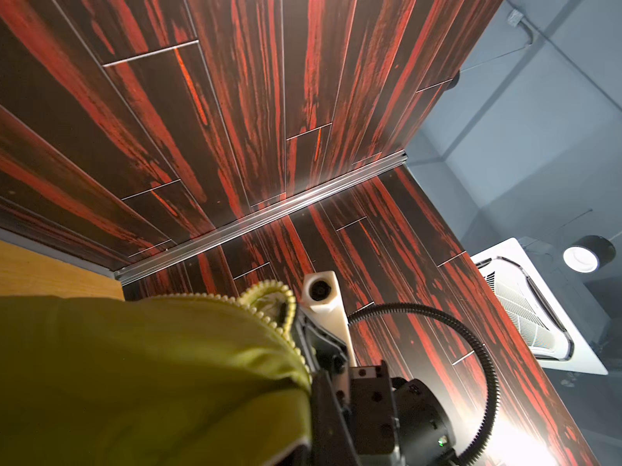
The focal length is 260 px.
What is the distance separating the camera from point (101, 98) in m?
0.319

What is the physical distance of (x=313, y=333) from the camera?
15.9 centimetres

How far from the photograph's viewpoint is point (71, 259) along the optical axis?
1.770ft

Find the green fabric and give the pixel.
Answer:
(103, 375)

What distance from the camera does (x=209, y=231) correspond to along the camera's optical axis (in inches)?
29.62

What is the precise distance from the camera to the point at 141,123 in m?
0.370

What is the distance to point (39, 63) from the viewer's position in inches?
10.49

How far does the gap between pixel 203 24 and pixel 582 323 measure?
270.8 cm

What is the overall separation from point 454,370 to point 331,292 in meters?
0.670

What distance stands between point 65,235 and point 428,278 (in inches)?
34.77

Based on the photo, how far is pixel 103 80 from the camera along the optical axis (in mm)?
304

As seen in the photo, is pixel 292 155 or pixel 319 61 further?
pixel 292 155

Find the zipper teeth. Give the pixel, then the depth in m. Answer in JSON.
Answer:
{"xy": [291, 302], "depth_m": 0.143}

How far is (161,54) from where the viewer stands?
1.019 ft

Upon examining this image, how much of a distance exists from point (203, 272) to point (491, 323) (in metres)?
0.837

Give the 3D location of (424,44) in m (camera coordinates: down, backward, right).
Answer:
(-0.332, -0.504, 0.214)

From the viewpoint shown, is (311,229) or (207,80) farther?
(311,229)

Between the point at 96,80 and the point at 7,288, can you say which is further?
the point at 7,288

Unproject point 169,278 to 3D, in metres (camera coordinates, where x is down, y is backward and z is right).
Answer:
(0.122, -0.728, -0.399)
